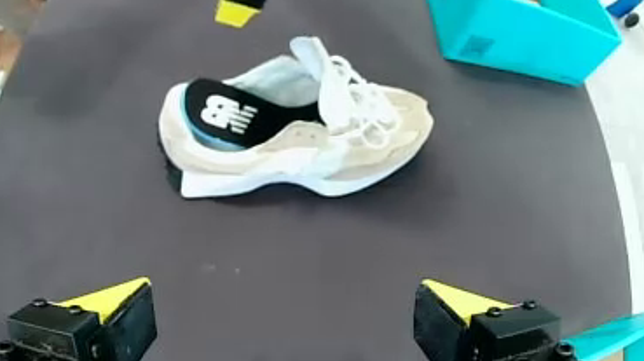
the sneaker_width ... 15 cm
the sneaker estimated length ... 24 cm
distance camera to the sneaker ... 30 cm
